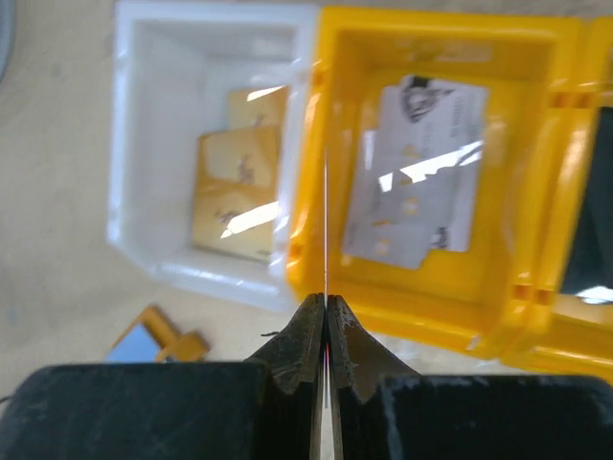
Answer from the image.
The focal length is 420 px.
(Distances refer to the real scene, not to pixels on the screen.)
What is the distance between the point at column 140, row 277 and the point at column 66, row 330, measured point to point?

102 mm

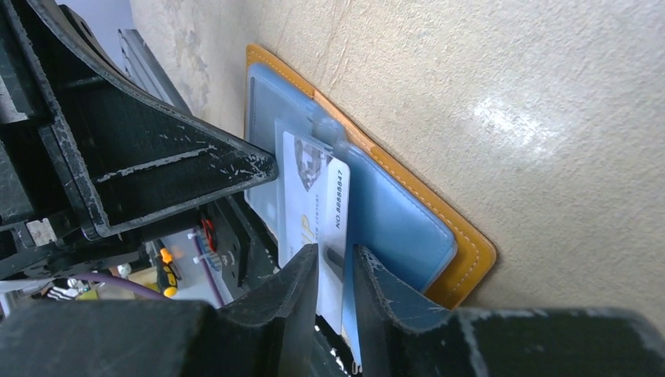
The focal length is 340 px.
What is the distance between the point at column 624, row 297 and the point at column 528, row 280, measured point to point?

22 mm

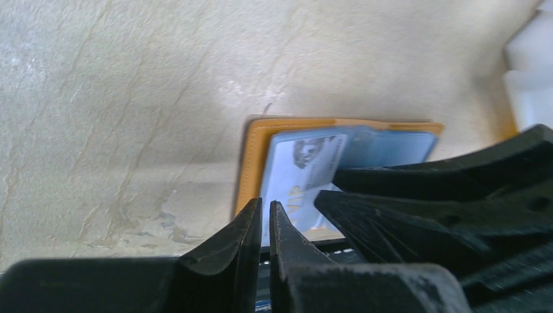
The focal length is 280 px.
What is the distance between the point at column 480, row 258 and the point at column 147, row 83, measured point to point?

167 mm

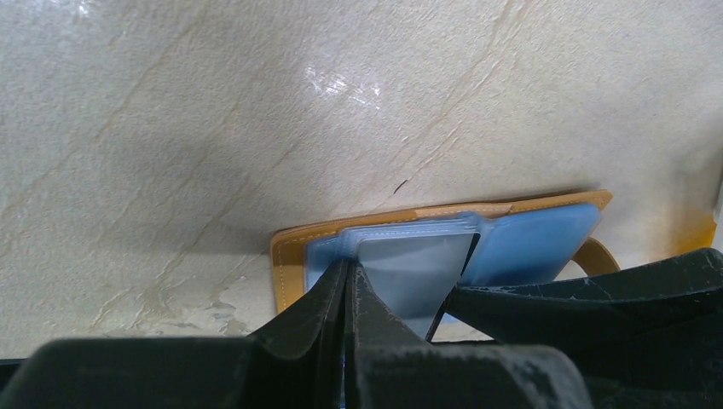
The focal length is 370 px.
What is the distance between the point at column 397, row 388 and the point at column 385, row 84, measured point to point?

91 mm

